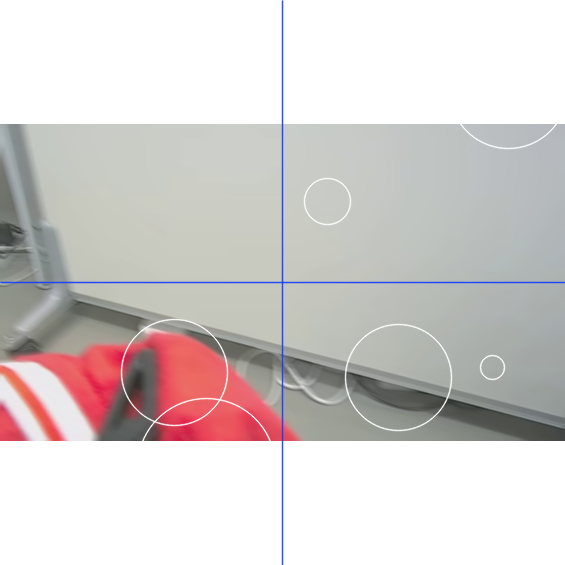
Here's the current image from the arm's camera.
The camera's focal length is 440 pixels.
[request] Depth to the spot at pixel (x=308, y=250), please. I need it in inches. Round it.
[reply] About 27 inches.
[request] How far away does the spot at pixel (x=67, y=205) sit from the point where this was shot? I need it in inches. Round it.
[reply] Roughly 30 inches from the viewpoint.
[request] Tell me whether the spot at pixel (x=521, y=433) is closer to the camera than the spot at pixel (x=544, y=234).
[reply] no
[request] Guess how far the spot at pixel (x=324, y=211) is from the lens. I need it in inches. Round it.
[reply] It's 25 inches away.
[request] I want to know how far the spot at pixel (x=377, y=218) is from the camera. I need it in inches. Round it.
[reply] Close to 25 inches.
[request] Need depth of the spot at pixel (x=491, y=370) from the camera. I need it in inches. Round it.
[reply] It's about 27 inches away.
